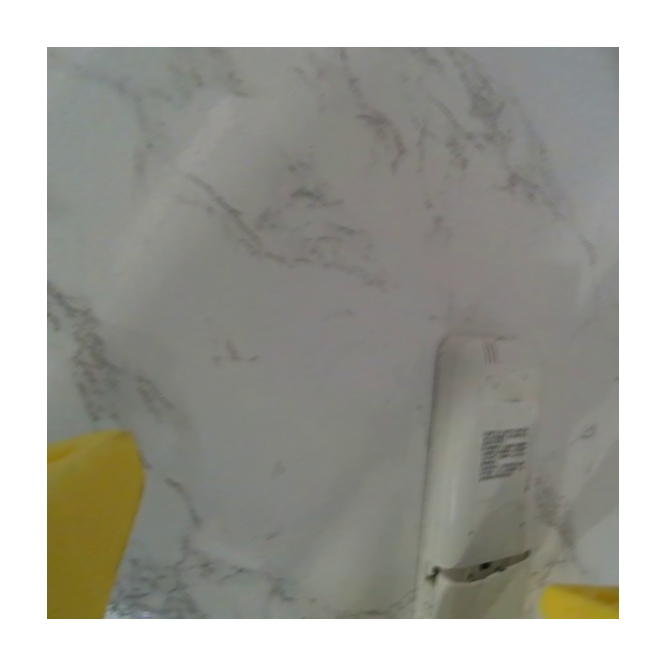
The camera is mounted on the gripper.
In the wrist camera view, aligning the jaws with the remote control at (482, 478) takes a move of 2 in to the right and 4 in down.
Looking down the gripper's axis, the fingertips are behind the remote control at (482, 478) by 3 in.
